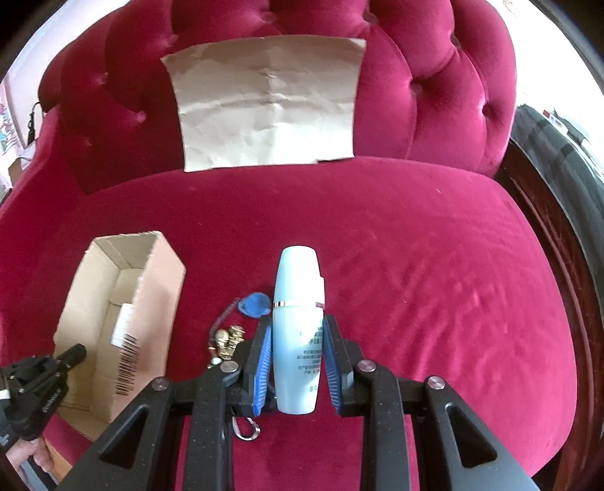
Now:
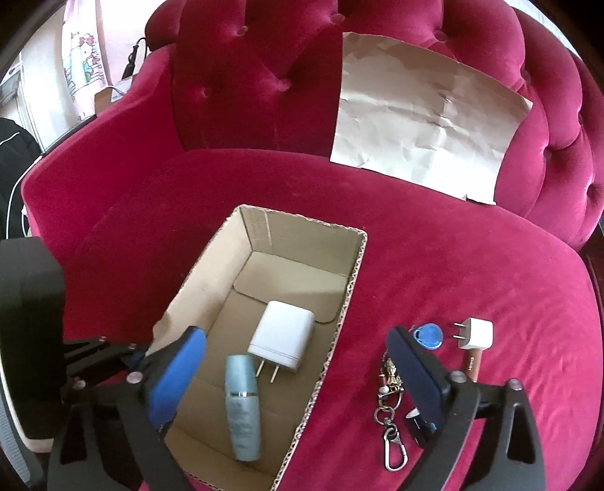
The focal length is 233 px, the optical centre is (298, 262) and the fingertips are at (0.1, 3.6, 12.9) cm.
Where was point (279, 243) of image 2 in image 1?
[128, 259]
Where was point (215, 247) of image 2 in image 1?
[82, 275]
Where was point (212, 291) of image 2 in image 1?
[91, 308]
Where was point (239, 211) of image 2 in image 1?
[95, 243]
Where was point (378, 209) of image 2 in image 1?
[214, 201]
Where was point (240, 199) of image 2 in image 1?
[115, 228]
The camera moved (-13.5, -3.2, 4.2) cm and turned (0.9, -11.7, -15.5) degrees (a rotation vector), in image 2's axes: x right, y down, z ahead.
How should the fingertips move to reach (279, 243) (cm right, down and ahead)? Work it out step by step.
In image 1: (128, 259)
Lens distortion: too large to triangulate
Depth by eye ~ 23.3 cm
Right of the camera = (x - centre x) * depth / focal length = (279 - 298) * 23.3 / 233 = -1.9 cm
Down from the camera = (y - centre y) * depth / focal length = (243 - 262) * 23.3 / 233 = -1.9 cm
From the fingertips = (right, down, depth) - fingertips = (-1.9, -1.9, 23.3) - (0.1, 3.6, 12.9) = (-2.0, -5.5, 10.4) cm
If I closed now, would that point be between the fingertips? no
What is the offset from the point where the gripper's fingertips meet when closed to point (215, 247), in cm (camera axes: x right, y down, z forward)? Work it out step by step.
In image 1: (82, 275)
Lens distortion: too large to triangulate
Depth by eye ~ 18.7 cm
Right of the camera ~ -6.9 cm
Down from the camera ~ -1.3 cm
From the fingertips = (right, down, depth) - fingertips = (-6.9, -1.3, 18.7) - (0.1, 3.6, 12.9) = (-7.0, -4.9, 5.8) cm
If I closed now, would that point be between the fingertips? no
